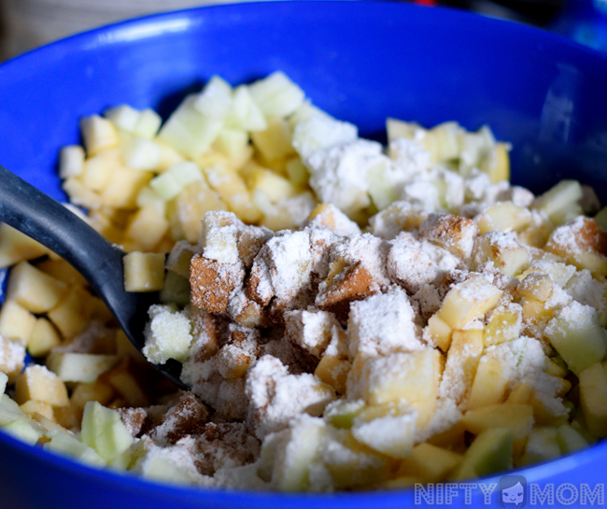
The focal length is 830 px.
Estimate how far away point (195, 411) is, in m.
0.190
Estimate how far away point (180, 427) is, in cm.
18.7
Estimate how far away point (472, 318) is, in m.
0.176
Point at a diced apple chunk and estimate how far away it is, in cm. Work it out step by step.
Location: (399, 381)
Edges: (348, 378), (436, 383)
Size in the image = √((436 − 348)² + (383 − 378)²) = 88 px
True size ≈ 1.7 cm
Depth = focal length × true size ÷ size in the image = 830 × 1.7 ÷ 88 = 16.0 cm
